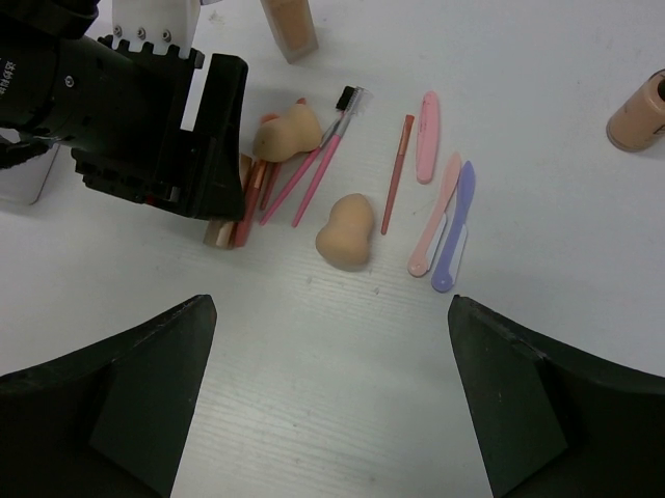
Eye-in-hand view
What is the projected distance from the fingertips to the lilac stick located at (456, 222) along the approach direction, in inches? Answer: 5.4 in
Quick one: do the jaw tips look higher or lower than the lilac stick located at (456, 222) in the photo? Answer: lower
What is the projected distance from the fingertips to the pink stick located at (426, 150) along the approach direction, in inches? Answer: 7.4 in
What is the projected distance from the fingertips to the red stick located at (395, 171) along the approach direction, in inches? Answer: 7.0 in
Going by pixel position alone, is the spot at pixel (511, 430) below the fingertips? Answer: yes
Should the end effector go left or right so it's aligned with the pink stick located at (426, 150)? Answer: right
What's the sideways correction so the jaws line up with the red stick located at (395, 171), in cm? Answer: right: 5.2 cm
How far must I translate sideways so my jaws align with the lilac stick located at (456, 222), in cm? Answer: right: 9.6 cm
